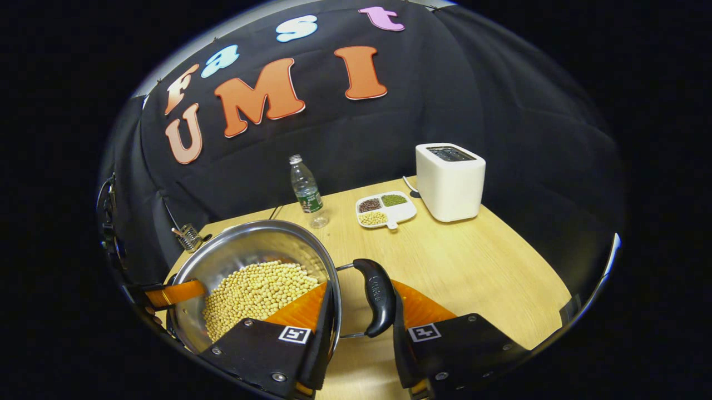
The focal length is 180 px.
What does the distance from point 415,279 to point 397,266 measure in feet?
0.151

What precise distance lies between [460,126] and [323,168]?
0.609m

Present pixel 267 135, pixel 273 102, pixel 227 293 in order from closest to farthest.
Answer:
1. pixel 227 293
2. pixel 273 102
3. pixel 267 135

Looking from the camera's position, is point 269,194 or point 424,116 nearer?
point 424,116

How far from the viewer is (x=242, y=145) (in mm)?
549

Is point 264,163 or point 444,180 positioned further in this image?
point 264,163

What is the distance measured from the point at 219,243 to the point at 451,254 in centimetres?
40.4

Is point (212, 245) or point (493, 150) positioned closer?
point (212, 245)

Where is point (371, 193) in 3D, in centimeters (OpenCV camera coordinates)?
(4.8, -3.9, 57.9)

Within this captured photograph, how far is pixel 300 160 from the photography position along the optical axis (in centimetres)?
39.4

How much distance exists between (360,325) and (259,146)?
0.685m

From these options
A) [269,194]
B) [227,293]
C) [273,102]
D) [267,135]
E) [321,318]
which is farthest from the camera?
[269,194]

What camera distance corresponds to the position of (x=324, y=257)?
14.7 cm

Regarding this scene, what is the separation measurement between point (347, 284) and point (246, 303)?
0.574ft

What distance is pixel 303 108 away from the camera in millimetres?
521

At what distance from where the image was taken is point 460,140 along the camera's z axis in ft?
2.076

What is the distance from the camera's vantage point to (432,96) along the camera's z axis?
1.740ft

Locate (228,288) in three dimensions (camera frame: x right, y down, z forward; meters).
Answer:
(-0.196, 0.145, 0.188)

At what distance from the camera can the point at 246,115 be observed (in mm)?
487

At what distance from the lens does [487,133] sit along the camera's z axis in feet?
1.879

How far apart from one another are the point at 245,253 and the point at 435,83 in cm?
83.9

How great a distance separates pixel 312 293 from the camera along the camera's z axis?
4.53 inches

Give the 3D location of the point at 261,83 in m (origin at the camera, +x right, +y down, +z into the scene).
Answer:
(-0.348, -0.497, 0.428)
